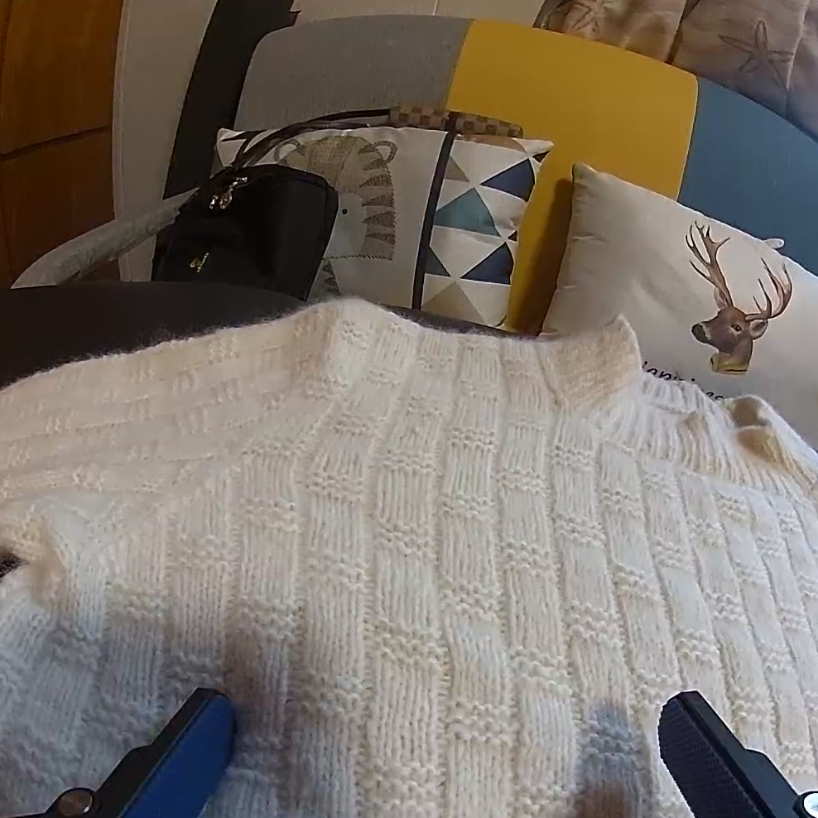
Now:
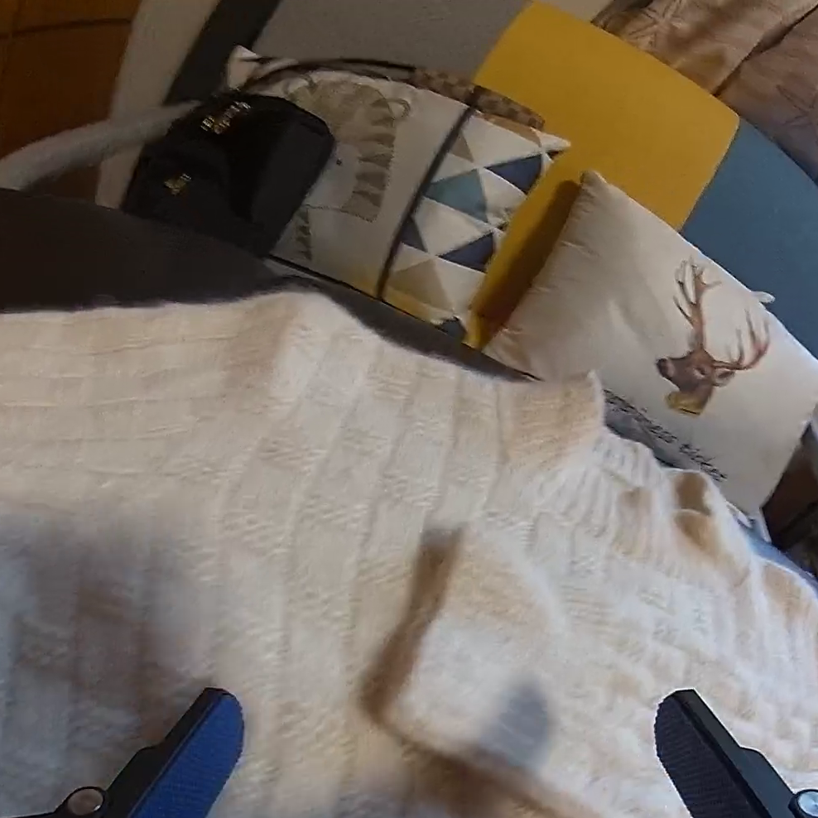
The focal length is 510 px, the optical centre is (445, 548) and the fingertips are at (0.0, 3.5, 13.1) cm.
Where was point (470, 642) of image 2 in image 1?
[556, 554]
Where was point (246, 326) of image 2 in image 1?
[296, 334]
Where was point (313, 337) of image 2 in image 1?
[358, 330]
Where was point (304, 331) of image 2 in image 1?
[349, 326]
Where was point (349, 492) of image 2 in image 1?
[417, 445]
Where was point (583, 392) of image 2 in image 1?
[615, 334]
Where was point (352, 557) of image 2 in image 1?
[428, 495]
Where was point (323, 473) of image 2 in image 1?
[389, 433]
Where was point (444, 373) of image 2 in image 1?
[485, 344]
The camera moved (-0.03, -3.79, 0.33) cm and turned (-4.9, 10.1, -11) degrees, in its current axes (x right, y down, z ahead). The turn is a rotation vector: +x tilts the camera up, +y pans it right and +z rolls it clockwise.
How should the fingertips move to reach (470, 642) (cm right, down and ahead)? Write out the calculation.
In image 1: (556, 554)
Lens distortion: small
Without the rotation = (556, 554) rotated by (4.9, -10.1, 11) degrees = (466, 523)
Disparity in y = 523 - 642 = -119 px
Pixels from centre = 523 - 548 = -25 px
Depth = (focal length * move down - pixels from centre * move ahead) / disparity = (510 * (-3.79) - (-25) * 0.33) / (-119) = (-1932.9 - (-8.25)) / (-119) = -1924.65 / (-119) = 16.2 cm
Right of the camera = (x - centre x) * depth / focal length = (470 - 445) * 16.2 / 510 = 0.8 cm
Down from the camera = (y - centre y) * depth / focal length = (642 - 548) * 16.2 / 510 = 3.0 cm
From the fingertips = (right, down, depth) - fingertips = (0.8, 3.0, 16.2) - (0.0, 3.5, 13.1) = (0.8, -0.5, 3.1) cm
Would the fingertips close on that exact spot? no
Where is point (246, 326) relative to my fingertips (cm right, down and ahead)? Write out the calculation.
In image 1: (296, 334)
Lens distortion: large, but it mostly cancels out here
Without the rotation = (296, 334) rotated by (4.9, -10.1, 11) degrees = (238, 228)
Disparity in y = 228 - 326 = -98 px
Pixels from centre = 228 - 548 = -320 px
Depth = (focal length * move down - pixels from centre * move ahead) / disparity = (510 * (-3.79) - (-320) * 0.33) / (-98) = (-1932.9 - (-105.6)) / (-98) = -1827.3 / (-98) = 18.6 cm
Right of the camera: about -8.3 cm
Down from the camera: about -9.2 cm
From the fingertips = (right, down, depth) - fingertips = (-8.3, -9.2, 18.6) - (0.0, 3.5, 13.1) = (-8.3, -12.7, 5.5) cm
Would the fingertips close on that exact spot? no
